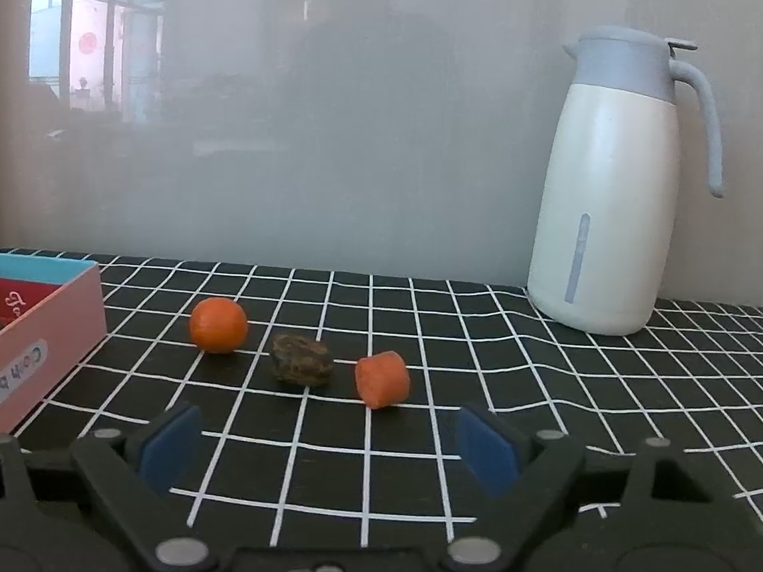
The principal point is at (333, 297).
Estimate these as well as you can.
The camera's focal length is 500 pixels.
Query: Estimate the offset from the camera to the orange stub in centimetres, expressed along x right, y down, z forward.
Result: (2.9, 4.8, 27.9)
